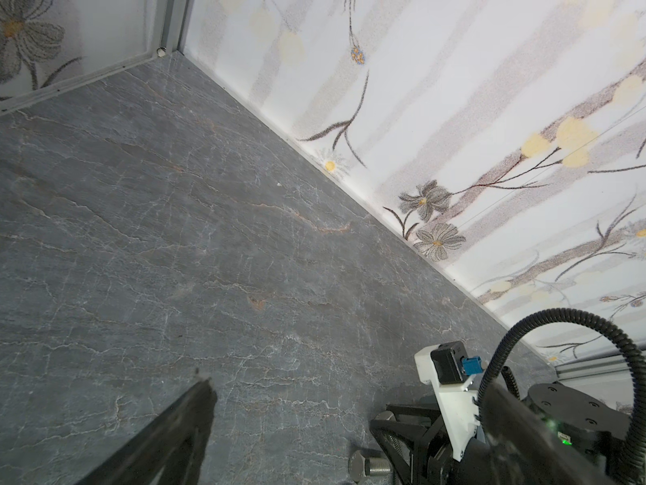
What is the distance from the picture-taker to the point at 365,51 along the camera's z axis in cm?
39.3

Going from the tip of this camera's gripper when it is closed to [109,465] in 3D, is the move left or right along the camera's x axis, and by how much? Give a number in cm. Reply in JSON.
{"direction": "left", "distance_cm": 5.7}

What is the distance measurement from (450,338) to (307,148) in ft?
1.402

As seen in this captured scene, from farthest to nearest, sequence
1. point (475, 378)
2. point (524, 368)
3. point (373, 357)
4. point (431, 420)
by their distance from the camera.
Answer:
point (524, 368)
point (373, 357)
point (431, 420)
point (475, 378)

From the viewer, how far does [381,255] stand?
48.3 centimetres

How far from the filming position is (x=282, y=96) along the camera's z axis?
0.464 m

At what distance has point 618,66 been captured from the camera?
33.1 centimetres

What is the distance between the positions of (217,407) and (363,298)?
0.230 m

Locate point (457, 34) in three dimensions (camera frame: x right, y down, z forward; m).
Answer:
(0.184, -0.266, 0.352)

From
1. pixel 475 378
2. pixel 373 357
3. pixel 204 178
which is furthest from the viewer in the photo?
pixel 373 357

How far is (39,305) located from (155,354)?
8.6 cm

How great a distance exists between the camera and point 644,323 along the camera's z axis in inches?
22.97

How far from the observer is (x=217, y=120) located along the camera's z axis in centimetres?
40.4

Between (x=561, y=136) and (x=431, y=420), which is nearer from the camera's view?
(x=431, y=420)

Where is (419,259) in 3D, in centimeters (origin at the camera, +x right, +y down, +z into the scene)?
(20.4, 3.3, 55.2)

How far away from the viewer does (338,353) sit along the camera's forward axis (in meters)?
0.345

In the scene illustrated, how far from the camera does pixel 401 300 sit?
0.460 metres

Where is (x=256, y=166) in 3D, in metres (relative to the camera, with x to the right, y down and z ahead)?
(-0.096, -0.105, 0.407)

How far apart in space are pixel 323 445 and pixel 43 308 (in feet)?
0.878

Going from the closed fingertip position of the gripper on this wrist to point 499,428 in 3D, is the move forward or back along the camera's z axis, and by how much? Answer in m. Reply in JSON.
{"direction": "back", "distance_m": 0.020}

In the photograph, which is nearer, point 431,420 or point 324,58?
point 431,420

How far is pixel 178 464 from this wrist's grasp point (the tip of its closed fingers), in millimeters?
54

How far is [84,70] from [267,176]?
0.240 metres

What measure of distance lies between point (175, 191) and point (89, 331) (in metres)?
0.151

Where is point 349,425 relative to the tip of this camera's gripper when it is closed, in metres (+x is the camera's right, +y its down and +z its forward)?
(0.023, 0.147, 0.215)

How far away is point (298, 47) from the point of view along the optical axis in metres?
0.411

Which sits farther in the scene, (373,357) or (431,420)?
(373,357)
